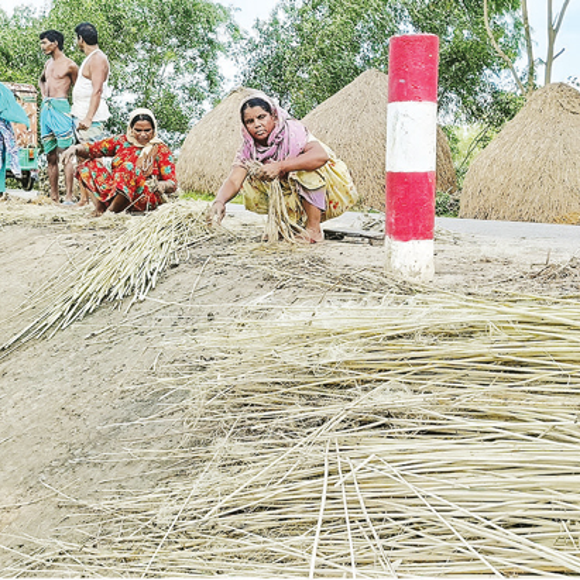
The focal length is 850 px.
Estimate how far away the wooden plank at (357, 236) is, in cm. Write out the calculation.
Endpoints: (323, 232), (384, 239)
Physical size ≈ 36.4 cm
Apparent size = √((384 - 323)² + (239 - 232)²) = 61 px
Distance = focal length × physical size / apparent size = 850 × 36.4 / 61 = 507.2 cm
